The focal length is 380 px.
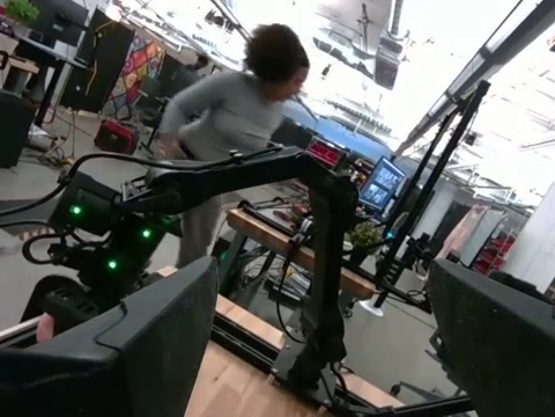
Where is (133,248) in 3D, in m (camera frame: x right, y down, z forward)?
(-0.191, 0.053, 0.509)

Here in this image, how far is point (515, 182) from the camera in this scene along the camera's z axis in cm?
451.4

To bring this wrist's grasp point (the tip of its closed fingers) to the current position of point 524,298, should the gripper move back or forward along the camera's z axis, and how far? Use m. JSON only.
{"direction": "back", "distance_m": 0.033}

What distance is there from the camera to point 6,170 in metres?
3.24

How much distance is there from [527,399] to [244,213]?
72.21 inches

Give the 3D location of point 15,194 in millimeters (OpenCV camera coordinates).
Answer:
(-1994, -109, 2936)

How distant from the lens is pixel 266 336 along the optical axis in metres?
0.81

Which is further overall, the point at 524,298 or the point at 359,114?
the point at 359,114

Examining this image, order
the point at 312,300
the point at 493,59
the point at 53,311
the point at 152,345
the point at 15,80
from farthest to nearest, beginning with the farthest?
the point at 15,80, the point at 493,59, the point at 312,300, the point at 53,311, the point at 152,345

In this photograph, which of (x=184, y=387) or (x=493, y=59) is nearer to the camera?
(x=184, y=387)

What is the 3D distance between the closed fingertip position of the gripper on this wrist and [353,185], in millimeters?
459

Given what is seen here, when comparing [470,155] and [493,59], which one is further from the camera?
[470,155]

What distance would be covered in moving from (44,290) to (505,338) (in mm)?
692

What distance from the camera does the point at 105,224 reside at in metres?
0.49

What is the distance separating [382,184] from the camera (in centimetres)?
294.3

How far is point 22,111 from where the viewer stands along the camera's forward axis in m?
3.23

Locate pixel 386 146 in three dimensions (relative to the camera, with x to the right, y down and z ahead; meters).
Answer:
(1.517, -0.855, 5.113)

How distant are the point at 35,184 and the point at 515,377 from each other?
150.16 inches

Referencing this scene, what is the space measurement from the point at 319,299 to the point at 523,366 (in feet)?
1.96

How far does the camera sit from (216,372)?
2.115 feet

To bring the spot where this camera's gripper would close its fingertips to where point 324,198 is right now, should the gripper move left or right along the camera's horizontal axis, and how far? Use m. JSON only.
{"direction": "right", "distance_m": 0.053}

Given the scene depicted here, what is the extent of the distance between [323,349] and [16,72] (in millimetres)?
4069

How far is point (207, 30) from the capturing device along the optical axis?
17.751ft

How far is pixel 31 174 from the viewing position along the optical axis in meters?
3.41

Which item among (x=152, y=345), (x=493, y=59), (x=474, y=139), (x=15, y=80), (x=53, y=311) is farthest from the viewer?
(x=474, y=139)

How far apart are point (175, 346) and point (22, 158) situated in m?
4.39

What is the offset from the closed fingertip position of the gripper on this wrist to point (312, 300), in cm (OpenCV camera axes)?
(4.8, 14.6, 56.3)
